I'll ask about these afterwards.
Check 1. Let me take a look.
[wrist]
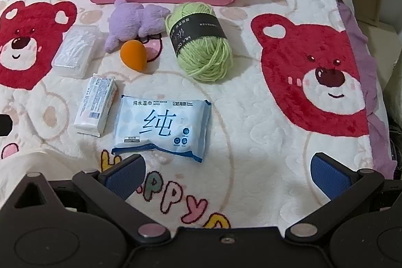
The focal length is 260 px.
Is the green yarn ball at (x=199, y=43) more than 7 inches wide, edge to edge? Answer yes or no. No.
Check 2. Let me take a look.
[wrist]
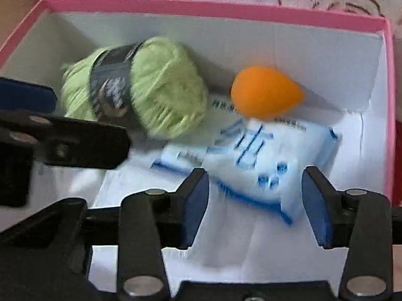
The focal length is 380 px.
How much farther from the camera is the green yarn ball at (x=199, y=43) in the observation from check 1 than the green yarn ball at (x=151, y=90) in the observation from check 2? 2.3 inches.
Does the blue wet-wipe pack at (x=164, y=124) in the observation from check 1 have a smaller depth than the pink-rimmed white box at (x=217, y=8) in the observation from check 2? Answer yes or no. No.
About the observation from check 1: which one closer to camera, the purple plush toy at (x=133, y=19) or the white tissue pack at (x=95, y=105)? The white tissue pack.
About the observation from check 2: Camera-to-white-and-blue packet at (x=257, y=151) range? 10.8 inches.
